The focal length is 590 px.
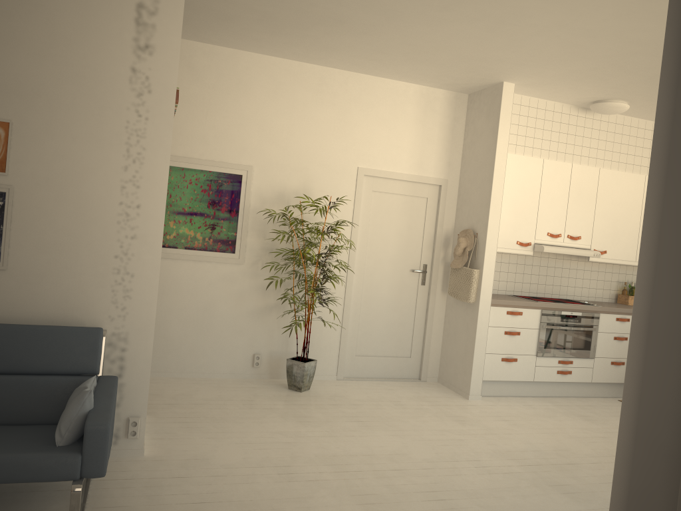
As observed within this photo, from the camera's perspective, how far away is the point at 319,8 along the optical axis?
401 centimetres

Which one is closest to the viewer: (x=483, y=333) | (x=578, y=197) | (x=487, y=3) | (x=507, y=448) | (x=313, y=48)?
(x=487, y=3)

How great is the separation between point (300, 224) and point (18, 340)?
8.62 feet

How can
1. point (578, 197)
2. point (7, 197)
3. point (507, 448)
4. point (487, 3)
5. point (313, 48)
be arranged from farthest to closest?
point (578, 197), point (313, 48), point (507, 448), point (487, 3), point (7, 197)

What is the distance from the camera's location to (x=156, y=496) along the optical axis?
295 cm

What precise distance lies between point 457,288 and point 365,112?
1877mm

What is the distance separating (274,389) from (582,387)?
3120 mm

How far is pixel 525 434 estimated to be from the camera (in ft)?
14.9

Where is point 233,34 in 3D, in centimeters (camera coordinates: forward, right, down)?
(474, -86, -174)

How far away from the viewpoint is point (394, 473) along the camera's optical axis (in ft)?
11.6

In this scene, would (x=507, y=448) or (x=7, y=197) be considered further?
(x=507, y=448)

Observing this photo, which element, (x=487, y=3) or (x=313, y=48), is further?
(x=313, y=48)

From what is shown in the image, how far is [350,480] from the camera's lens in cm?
336

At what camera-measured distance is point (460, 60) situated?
4812 millimetres

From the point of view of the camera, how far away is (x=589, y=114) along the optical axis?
19.5ft

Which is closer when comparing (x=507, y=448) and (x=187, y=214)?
(x=507, y=448)

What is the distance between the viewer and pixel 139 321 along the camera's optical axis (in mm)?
3364

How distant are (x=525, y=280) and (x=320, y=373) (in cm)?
238

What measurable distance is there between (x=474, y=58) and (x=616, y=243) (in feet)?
8.92

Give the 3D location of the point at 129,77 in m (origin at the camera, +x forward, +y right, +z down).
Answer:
(3.27, -1.17, -0.96)

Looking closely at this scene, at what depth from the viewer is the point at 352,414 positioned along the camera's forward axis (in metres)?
4.61

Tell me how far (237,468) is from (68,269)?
4.79 feet

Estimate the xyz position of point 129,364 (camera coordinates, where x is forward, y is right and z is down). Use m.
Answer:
(3.36, -1.20, 0.64)
